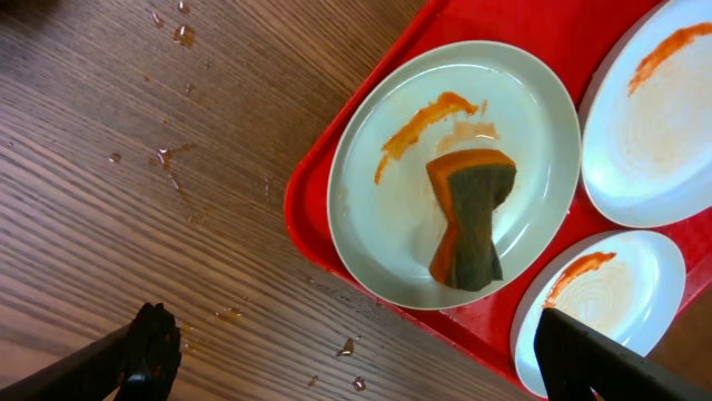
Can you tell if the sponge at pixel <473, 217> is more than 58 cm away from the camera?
No

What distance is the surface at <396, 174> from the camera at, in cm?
24.1 cm

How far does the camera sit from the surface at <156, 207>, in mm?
214 mm

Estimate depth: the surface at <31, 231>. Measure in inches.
8.0 in

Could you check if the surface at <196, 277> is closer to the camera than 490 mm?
Yes

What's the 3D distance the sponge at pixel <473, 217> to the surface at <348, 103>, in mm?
107 mm

